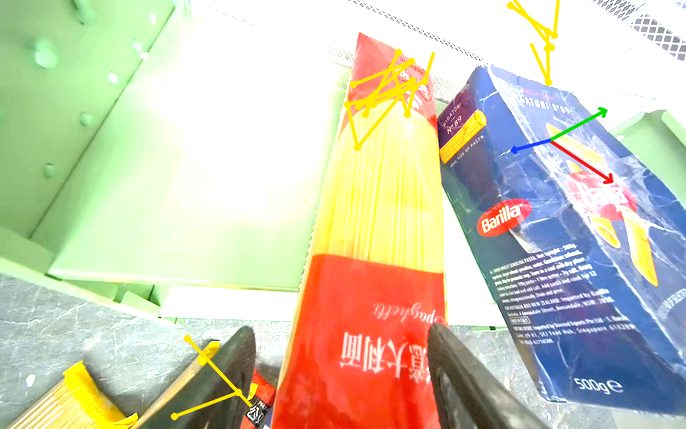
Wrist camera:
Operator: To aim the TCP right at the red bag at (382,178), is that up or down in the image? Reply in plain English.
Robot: In this camera frame, the fingers aim at the red bag at (382,178) once they move up.
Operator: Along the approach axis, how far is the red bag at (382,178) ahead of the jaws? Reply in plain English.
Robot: Along the gripper's pointing direction, the red bag at (382,178) lies ahead of the fingertips by 6.4 cm.
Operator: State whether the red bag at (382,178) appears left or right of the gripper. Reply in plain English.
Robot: The red bag at (382,178) lies to the gripper's right.
